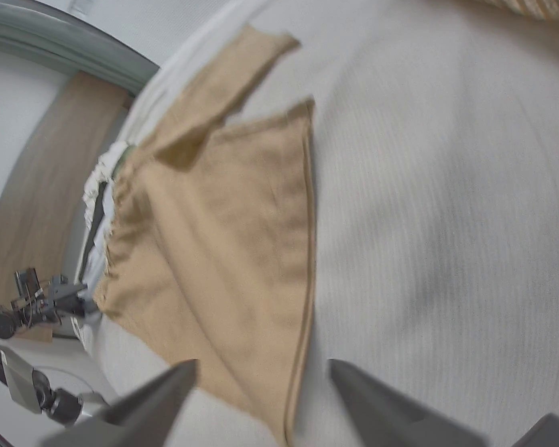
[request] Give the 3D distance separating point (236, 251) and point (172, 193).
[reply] 11.5 centimeters
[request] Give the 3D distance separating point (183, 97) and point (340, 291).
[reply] 41.0 centimeters
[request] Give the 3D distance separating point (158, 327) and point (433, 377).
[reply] 24.4 centimeters
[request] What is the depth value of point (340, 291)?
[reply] 9.9 centimeters
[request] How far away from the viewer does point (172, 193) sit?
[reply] 20.6 centimeters
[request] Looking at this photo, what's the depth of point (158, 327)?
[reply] 18.9 centimeters
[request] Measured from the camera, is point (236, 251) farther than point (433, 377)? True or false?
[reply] True
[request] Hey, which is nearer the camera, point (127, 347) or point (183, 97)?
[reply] Point (127, 347)
